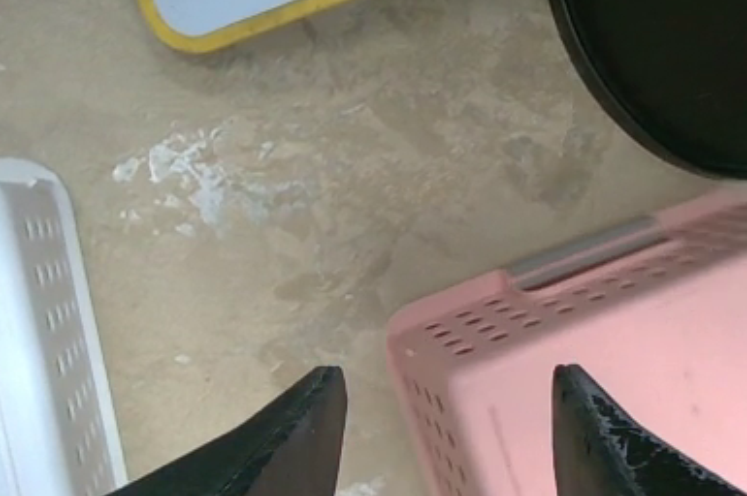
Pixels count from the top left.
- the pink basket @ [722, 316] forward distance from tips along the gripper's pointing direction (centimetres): 10.2
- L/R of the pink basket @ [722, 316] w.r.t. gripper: right
